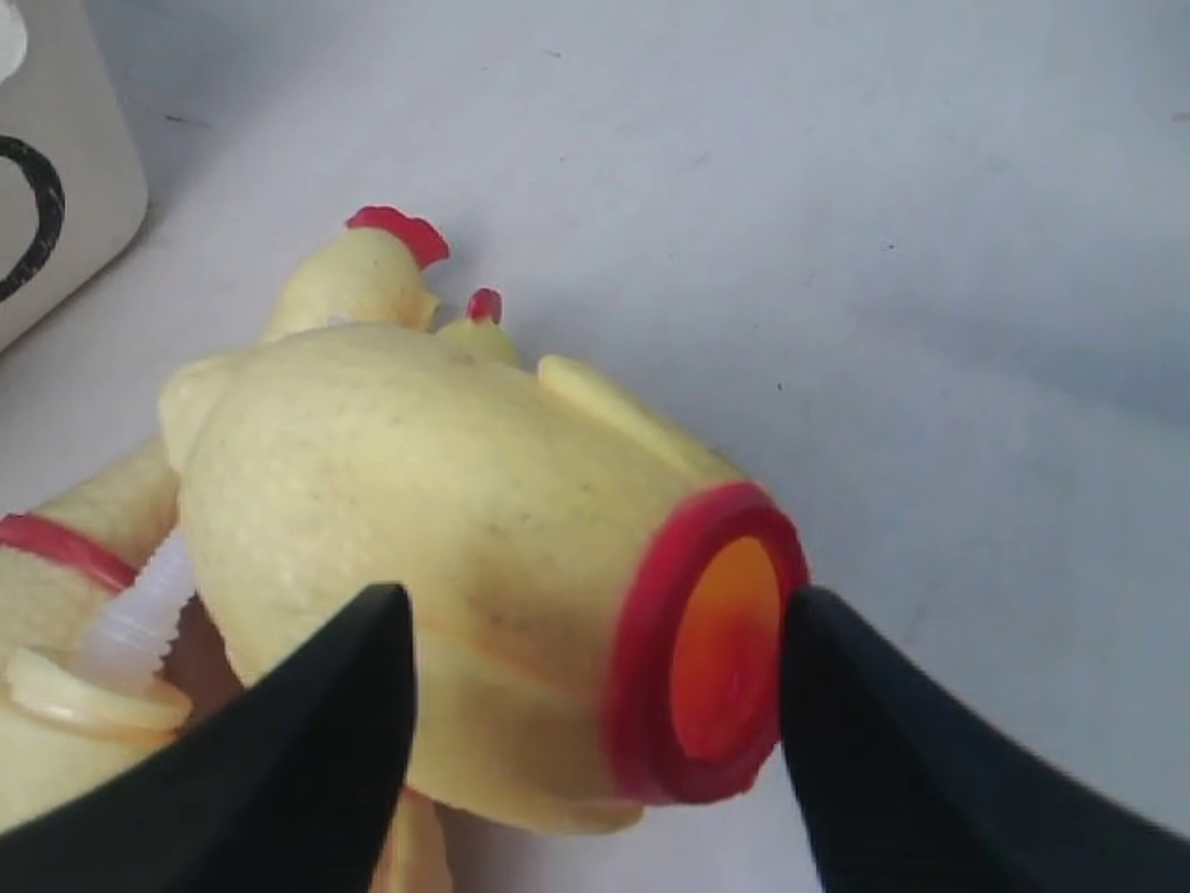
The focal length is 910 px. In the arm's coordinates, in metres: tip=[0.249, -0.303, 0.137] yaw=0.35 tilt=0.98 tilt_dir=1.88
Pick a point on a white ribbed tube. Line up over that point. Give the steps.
White ribbed tube: at (131, 637)
Spot straight below the gripper: (595, 701)
Gap right in the image ≈ -0.098 m
Gap up in the image ≈ 0.034 m
Image right, in the arm's axes = (cos(yaw), sin(yaw)) = (cos(0.35), sin(0.35)) = (0.939, 0.343)
Image up, in the arm's axes = (-sin(yaw), cos(yaw)) = (-0.343, 0.939)
Move = gap right × image right + gap up × image up = -0.098 × (0.939, 0.343) + 0.034 × (-0.343, 0.939) = (-0.104, -0.002) m
New position = tip + move = (0.249, -0.303) + (-0.104, -0.002) = (0.145, -0.305) m
Distance to move = √((-0.104)² + (-0.002)²) = 0.104 m
Already lined up (within 0.02 m)? 0.104 ≥ 0.02, so no
